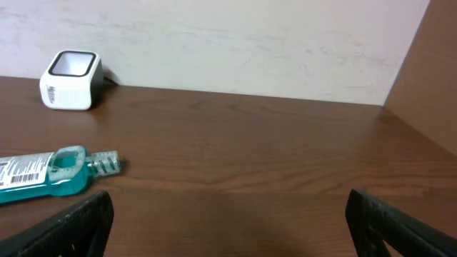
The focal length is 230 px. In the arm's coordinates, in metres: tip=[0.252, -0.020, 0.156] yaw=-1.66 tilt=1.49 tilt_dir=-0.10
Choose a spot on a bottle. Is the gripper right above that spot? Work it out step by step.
Bottle: at (43, 173)
Spot straight below the gripper: below the image
Gap right in the image ≈ -0.199 m
Gap up in the image ≈ 0.135 m
Image right, in the arm's axes = (cos(yaw), sin(yaw)) = (cos(-1.66), sin(-1.66)) = (-0.089, -0.996)
Image up, in the arm's axes = (-sin(yaw), cos(yaw)) = (0.996, -0.089)
Move = gap right × image right + gap up × image up = -0.199 × (-0.089, -0.996) + 0.135 × (0.996, -0.089) = (0.152, 0.186) m
Goal = tip + move = (0.252, -0.020) + (0.152, 0.186) = (0.404, 0.166) m
Length of the move = √(0.152² + 0.186²) = 0.240 m
Lined up (within 0.02 m)? 0.240 ≥ 0.02, so no
